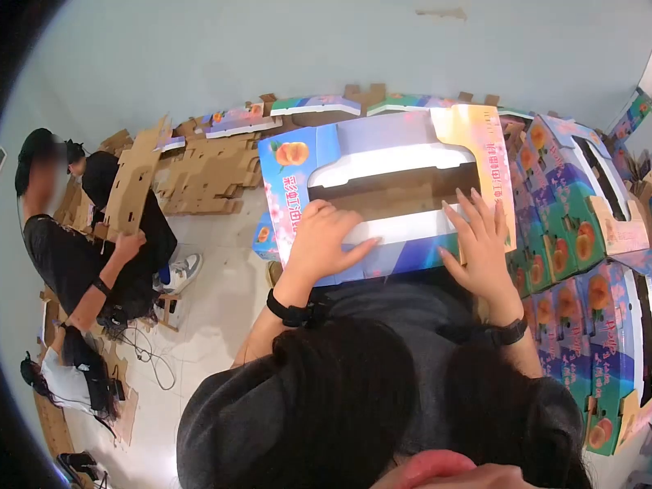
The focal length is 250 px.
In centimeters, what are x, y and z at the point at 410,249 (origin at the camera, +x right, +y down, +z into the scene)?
(12.9, 0.8, 37.1)

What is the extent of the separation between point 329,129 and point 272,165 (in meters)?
0.10

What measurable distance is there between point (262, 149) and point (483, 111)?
1.168ft

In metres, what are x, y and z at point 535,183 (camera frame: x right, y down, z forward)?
(0.545, -0.164, 0.474)

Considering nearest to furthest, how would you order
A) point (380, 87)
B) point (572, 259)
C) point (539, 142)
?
point (572, 259) → point (539, 142) → point (380, 87)

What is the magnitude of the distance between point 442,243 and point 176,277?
1.17 meters

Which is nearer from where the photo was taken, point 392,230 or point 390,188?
point 392,230

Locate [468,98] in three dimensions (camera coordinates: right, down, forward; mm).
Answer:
(697, -757, 959)

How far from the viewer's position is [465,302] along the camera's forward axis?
1.270ft

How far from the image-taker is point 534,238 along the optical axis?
19.41 inches

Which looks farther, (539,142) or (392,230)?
(539,142)

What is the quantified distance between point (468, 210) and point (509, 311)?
0.17 meters

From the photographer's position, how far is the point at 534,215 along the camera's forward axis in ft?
1.61

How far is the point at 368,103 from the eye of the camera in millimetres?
1130

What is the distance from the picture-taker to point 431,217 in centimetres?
35.6

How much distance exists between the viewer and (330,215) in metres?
0.36

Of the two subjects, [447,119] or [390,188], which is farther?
[390,188]

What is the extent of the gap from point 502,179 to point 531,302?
417 millimetres

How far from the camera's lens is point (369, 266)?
1.263 ft

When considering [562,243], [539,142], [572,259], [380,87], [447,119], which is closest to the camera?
[447,119]

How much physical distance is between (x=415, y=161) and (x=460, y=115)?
10.4cm

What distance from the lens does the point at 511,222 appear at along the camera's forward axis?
32.9cm

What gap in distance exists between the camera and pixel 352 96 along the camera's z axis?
1120mm
